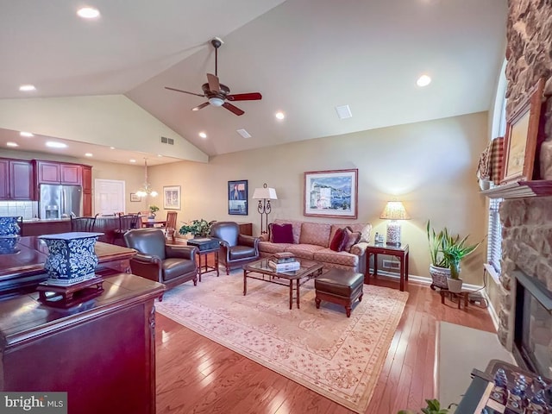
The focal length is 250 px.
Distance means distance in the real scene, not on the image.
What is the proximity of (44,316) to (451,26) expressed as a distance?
409 centimetres

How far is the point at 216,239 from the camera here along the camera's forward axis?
15.4 ft

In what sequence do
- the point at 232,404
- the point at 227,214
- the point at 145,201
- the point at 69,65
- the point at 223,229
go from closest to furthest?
1. the point at 232,404
2. the point at 69,65
3. the point at 223,229
4. the point at 227,214
5. the point at 145,201

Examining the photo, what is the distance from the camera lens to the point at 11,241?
1.95 metres

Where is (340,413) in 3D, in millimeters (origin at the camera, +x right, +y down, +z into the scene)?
(427, 1372, 1644)

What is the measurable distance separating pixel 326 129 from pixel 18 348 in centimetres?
502

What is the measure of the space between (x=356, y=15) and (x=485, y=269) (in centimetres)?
385

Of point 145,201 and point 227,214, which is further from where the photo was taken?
point 145,201

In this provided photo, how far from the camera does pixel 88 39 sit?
2748 millimetres

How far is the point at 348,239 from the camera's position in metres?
4.37

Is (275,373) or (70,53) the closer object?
(275,373)

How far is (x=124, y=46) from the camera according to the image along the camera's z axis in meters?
3.11

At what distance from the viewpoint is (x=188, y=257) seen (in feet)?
12.6

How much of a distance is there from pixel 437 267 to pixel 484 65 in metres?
2.79

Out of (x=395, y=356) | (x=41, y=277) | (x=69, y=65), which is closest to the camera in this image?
(x=41, y=277)

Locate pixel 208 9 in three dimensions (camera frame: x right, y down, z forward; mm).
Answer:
(-751, -2185, 2744)

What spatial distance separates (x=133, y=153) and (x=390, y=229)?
631cm

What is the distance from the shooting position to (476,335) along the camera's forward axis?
2223mm

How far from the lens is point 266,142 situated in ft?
19.6

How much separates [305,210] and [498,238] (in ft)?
10.7

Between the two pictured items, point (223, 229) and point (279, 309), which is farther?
point (223, 229)

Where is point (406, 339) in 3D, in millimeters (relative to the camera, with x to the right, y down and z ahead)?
(1324, 1342, 2508)

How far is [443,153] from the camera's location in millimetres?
4070
